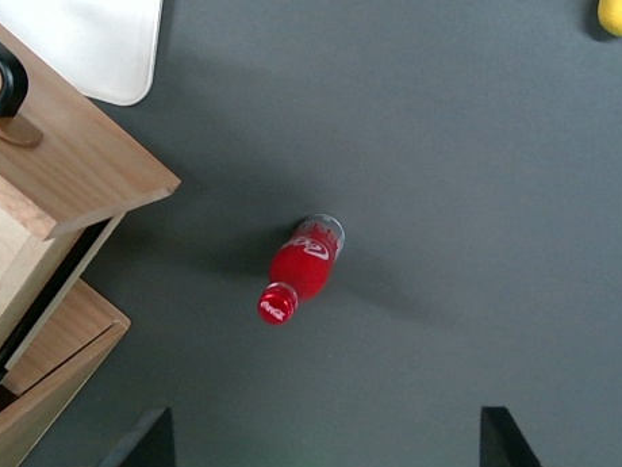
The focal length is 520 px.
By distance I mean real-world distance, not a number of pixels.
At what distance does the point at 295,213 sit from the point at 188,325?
0.201m

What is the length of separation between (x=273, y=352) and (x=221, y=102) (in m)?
0.299

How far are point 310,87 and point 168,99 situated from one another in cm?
15.5

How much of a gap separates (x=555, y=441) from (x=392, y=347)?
233 mm

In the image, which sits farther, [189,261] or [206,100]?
[189,261]

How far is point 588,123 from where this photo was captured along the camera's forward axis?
0.500 meters

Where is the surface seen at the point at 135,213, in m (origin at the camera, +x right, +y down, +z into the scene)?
(-0.201, -0.023, 0.620)

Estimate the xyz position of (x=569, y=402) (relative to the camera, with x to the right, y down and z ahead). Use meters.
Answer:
(0.306, 0.201, 0.589)

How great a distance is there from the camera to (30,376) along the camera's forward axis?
524 mm

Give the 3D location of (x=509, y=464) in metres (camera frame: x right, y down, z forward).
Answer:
(0.041, 0.048, 0.104)

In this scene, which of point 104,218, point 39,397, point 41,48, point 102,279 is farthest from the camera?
point 102,279

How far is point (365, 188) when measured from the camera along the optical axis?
1.842 ft

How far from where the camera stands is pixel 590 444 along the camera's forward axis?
59.9 centimetres

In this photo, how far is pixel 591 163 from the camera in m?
0.510

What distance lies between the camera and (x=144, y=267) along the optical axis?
639mm

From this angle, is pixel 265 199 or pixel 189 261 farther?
pixel 189 261

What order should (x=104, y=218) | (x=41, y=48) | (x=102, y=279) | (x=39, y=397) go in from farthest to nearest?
(x=102, y=279)
(x=41, y=48)
(x=39, y=397)
(x=104, y=218)

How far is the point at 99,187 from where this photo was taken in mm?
337

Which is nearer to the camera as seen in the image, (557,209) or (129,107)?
(557,209)

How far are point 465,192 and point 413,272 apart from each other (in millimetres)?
107

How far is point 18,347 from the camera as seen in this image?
408 millimetres

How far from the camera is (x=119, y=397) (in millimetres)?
702

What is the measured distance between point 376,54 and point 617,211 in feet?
0.978
